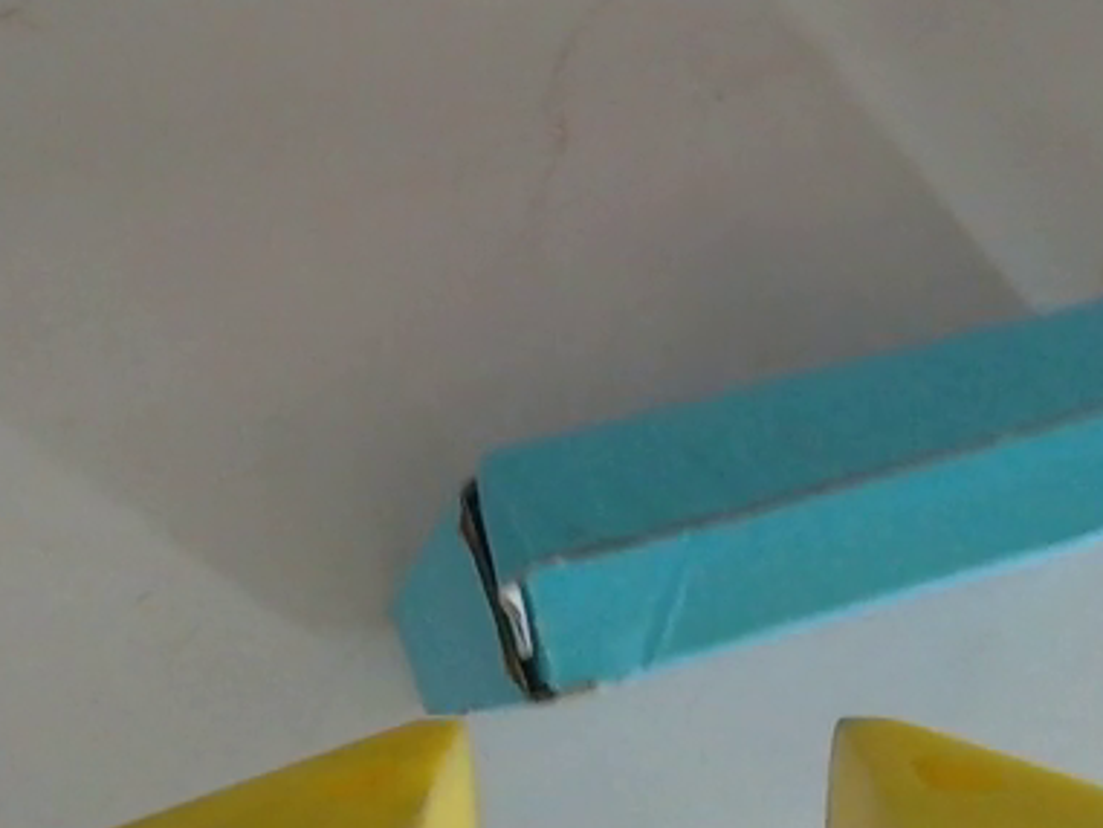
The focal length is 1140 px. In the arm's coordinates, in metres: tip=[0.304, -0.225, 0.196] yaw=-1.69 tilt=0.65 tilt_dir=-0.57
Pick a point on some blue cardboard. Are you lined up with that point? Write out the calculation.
Blue cardboard: pixel (678, 531)
Where the gripper would land if it went straight down: (524, 687)
Error right in the picture ≈ 0.019 m
Error up in the picture ≈ 0.019 m
Picture right, in the arm's axes = (cos(yaw), sin(yaw)) = (cos(-1.69), sin(-1.69)) = (-0.119, -0.993)
Picture up, in the arm's axes = (-sin(yaw), cos(yaw)) = (0.993, -0.119)
Move = error right · picture right + error up · picture up = 0.019 · (-0.119, -0.993) + 0.019 · (0.993, -0.119) = (0.017, -0.021) m
Goal = tip + move = (0.304, -0.225) + (0.017, -0.021) = (0.321, -0.246) m
Distance to move = √(0.017² + (-0.021)²) = 0.027 m
Lined up (within 0.02 m)? 0.027 ≥ 0.02, so no
